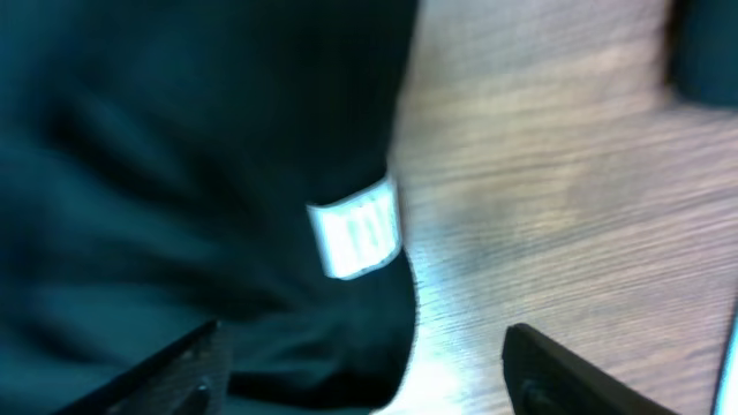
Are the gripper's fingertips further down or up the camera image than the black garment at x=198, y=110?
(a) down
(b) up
(a) down
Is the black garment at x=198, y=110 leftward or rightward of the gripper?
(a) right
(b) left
(b) left
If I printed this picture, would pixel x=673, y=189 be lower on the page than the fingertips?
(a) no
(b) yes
(a) no
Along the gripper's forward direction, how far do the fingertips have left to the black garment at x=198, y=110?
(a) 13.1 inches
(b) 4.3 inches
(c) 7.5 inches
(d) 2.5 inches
(d) 2.5 inches
